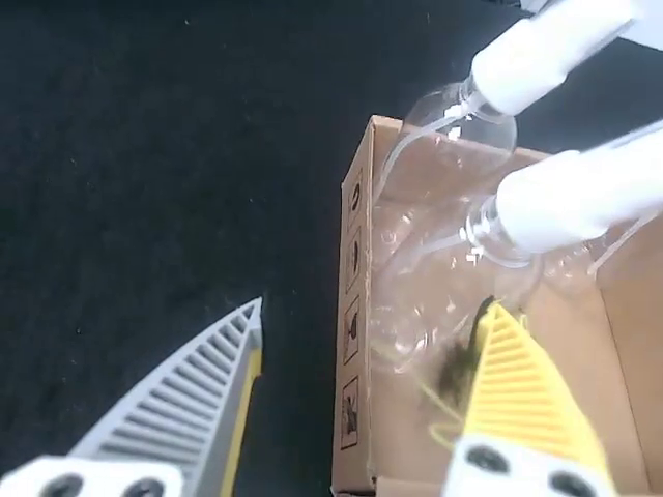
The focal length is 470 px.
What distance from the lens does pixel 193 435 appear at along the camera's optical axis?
3.40 inches

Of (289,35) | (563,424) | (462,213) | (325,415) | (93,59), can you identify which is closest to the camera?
(563,424)

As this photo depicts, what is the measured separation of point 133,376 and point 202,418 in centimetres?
10.6

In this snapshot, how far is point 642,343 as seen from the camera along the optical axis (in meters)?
0.22

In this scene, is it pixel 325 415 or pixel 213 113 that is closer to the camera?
pixel 325 415

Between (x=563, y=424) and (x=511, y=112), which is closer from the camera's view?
(x=563, y=424)

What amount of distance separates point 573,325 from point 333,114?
0.17m

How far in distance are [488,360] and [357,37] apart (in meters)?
0.25

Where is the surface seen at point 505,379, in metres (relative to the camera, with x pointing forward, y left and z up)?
(0.102, -0.040, -0.030)

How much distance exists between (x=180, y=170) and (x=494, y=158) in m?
0.14

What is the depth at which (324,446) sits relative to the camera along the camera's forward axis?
18.6 cm

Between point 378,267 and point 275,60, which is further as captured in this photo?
point 275,60

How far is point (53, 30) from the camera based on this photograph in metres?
0.25

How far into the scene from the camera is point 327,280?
0.721ft

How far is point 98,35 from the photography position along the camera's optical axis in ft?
0.84

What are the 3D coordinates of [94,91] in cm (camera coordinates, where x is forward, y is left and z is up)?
(23.8, 11.3, 7.6)

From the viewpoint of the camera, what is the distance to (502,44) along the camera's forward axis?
0.437 feet

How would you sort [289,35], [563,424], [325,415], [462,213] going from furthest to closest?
1. [289,35]
2. [325,415]
3. [462,213]
4. [563,424]

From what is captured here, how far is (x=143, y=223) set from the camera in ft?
0.69

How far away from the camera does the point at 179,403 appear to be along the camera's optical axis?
9.2 centimetres

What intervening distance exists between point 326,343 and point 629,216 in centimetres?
12.9

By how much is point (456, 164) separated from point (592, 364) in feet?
0.43

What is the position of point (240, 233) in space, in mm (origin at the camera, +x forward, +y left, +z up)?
(221, 37, 4)
